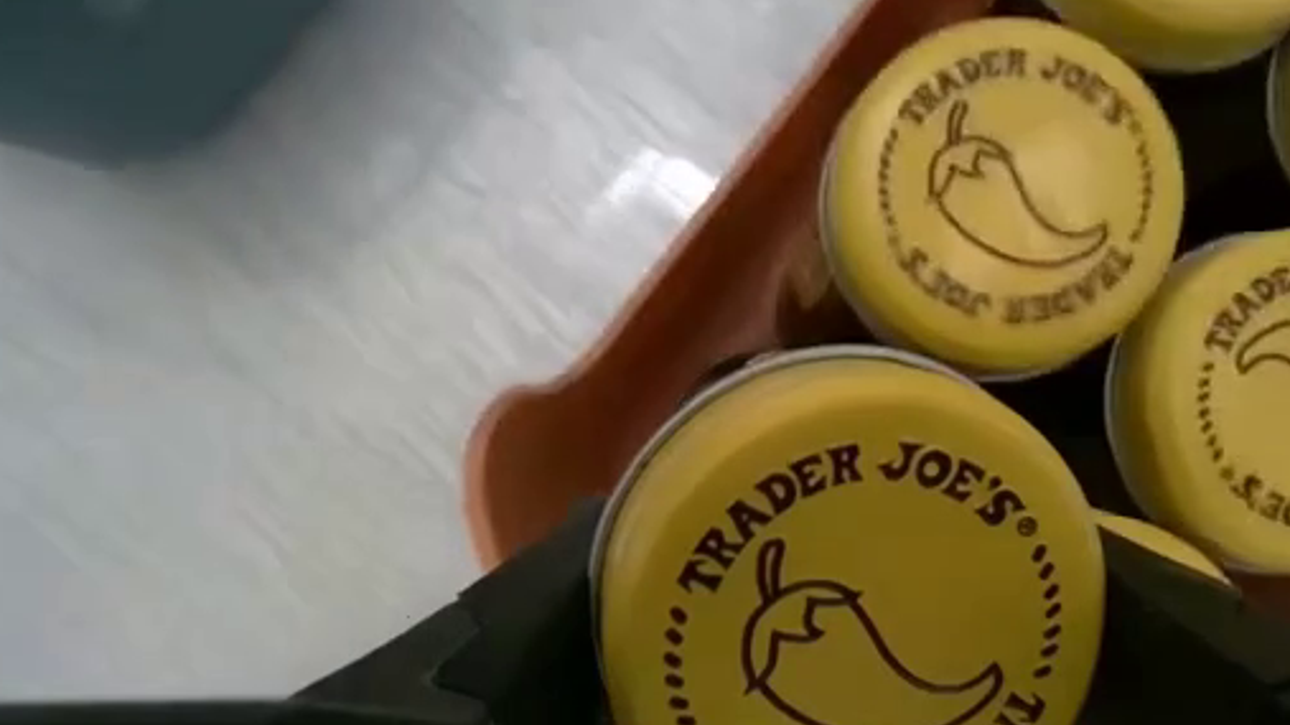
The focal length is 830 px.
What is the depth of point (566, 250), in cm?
22.6
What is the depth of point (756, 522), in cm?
7.5
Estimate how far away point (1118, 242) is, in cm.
11.4
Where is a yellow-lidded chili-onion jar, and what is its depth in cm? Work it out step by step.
Pixel: (1003, 164)
Opposite edges: (838, 131), (1170, 260)
Size in the image = sqrt((1170 - 838)**2 + (260 - 131)**2) = 356 px
True size ~ 5.0 cm
Depth = focal length * true size / size in the image = 830 * 5.0 / 356 = 11.7 cm
